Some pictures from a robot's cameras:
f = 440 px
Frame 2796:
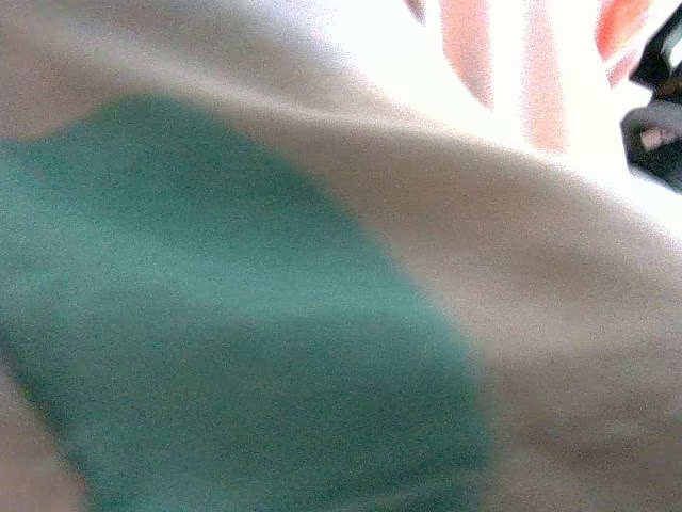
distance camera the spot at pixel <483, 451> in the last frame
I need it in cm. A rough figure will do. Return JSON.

{"answer_cm": 8}

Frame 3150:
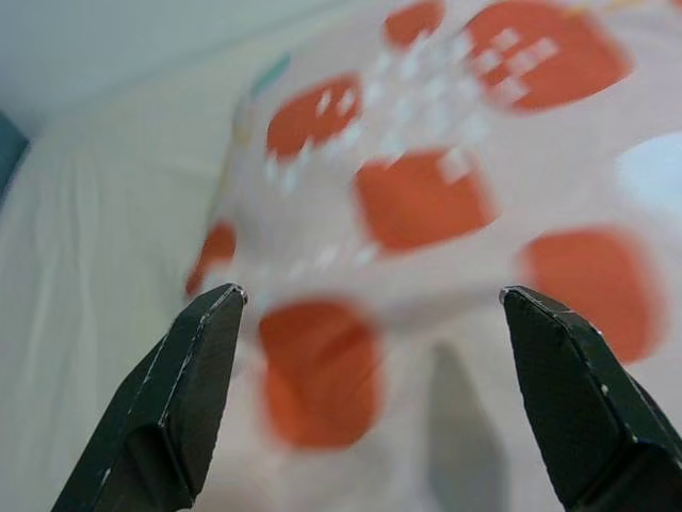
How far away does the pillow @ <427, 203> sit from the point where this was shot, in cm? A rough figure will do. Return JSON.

{"answer_cm": 18}

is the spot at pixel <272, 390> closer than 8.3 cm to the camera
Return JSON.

{"answer": false}

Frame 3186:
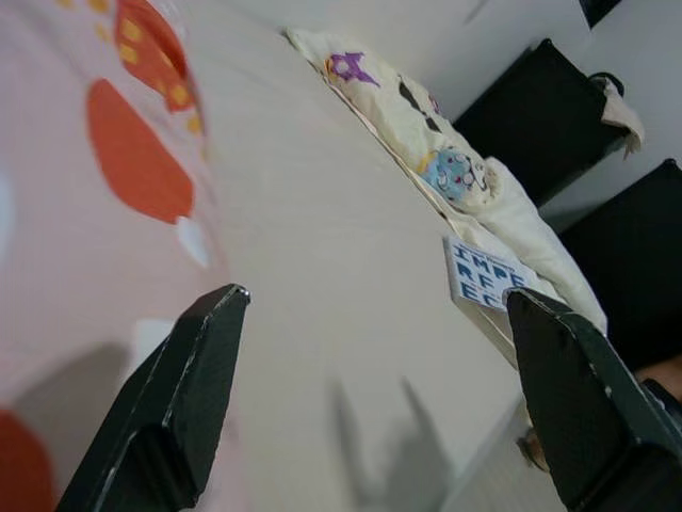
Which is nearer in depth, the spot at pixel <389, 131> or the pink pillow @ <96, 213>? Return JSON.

{"answer": "pink pillow @ <96, 213>"}

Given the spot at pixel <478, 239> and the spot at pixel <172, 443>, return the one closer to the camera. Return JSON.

{"answer": "spot at pixel <172, 443>"}

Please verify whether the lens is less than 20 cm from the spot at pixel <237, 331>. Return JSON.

{"answer": true}

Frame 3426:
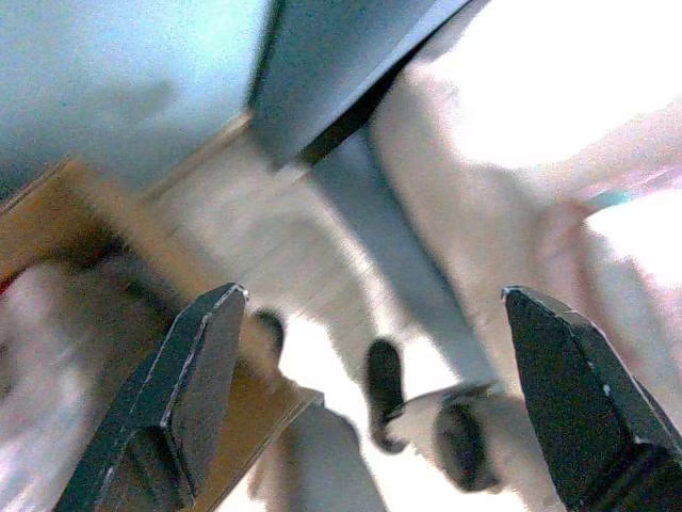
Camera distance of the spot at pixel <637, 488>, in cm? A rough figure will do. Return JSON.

{"answer_cm": 7}

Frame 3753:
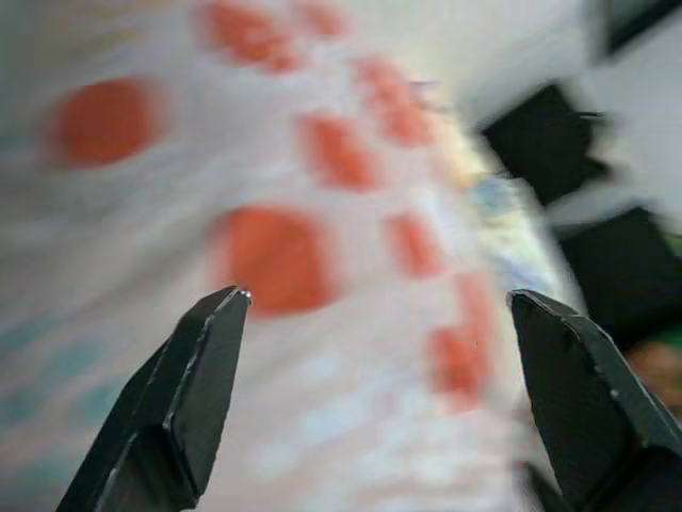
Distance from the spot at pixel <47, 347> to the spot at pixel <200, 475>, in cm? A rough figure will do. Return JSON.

{"answer_cm": 14}

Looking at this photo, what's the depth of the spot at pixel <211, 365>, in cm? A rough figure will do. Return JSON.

{"answer_cm": 8}

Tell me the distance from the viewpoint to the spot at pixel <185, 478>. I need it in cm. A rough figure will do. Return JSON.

{"answer_cm": 7}

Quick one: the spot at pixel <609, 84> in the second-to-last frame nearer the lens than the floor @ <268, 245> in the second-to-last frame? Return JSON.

{"answer": true}

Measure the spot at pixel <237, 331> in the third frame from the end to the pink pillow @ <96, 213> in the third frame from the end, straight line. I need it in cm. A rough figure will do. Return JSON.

{"answer_cm": 8}

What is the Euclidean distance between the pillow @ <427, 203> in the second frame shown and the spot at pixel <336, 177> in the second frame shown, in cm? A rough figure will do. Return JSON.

{"answer_cm": 5}

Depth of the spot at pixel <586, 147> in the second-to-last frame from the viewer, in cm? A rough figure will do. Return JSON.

{"answer_cm": 34}

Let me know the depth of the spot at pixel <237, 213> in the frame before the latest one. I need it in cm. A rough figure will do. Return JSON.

{"answer_cm": 79}

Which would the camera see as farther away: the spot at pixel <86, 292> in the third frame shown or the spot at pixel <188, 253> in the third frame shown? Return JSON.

{"answer": "spot at pixel <188, 253> in the third frame shown"}

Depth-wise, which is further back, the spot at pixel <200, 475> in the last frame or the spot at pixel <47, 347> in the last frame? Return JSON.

{"answer": "spot at pixel <47, 347> in the last frame"}

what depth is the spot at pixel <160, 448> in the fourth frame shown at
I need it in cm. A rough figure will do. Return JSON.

{"answer_cm": 7}

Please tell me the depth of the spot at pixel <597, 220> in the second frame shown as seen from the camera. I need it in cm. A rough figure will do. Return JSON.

{"answer_cm": 15}

